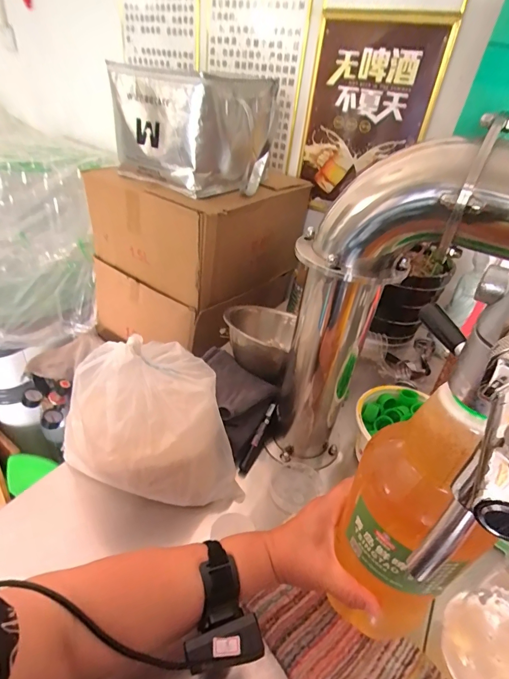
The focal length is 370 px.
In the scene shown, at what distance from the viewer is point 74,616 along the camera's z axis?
309mm

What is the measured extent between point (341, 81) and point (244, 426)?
970mm

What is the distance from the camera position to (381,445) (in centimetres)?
32.6

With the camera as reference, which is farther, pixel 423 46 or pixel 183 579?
pixel 423 46

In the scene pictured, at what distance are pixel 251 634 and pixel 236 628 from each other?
16mm

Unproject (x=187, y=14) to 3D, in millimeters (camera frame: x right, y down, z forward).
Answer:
(-189, -925, 1056)

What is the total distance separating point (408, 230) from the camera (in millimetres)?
401

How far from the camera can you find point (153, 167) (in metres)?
0.897

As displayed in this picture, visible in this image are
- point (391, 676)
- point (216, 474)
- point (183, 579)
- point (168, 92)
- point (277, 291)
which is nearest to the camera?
point (183, 579)

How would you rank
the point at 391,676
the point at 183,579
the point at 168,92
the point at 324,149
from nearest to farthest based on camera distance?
1. the point at 183,579
2. the point at 391,676
3. the point at 168,92
4. the point at 324,149

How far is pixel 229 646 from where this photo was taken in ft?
1.106

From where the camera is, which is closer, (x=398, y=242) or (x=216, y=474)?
(x=398, y=242)

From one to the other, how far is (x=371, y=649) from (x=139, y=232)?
3.118ft

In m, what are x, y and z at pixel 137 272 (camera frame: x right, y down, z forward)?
(-0.352, -0.200, 1.116)

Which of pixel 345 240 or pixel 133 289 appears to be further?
pixel 133 289

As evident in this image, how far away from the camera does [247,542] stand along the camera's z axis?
400 mm

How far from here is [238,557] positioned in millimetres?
386

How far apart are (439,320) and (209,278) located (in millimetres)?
680

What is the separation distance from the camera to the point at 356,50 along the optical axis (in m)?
0.949

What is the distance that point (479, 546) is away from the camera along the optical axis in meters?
0.277

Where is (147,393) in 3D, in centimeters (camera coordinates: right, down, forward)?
(-13.7, 7.0, 47.5)

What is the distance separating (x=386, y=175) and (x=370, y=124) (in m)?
0.787

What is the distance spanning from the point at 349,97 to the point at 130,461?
1.064m
